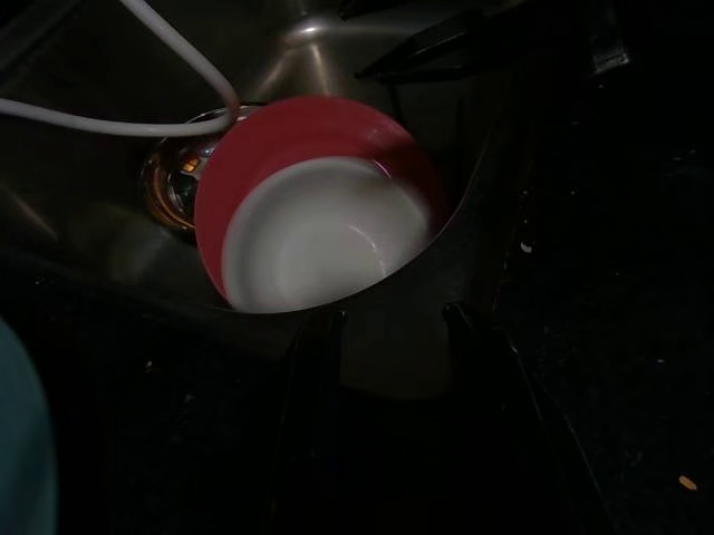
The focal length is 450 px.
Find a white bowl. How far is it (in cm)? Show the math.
Pixel: (298, 225)
Edges: (222, 263), (419, 197)
Size in the image = √((419 - 222)² + (263 - 197)²) = 208 px
Actual size ≈ 14.6 cm
Distance = focal length × actual size / size in the image = 450 × 14.6 / 208 = 31.6 cm
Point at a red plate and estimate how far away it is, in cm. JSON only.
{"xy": [301, 128], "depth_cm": 33.8}
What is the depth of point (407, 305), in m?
0.135
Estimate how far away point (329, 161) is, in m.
0.340
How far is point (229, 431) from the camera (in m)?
0.118
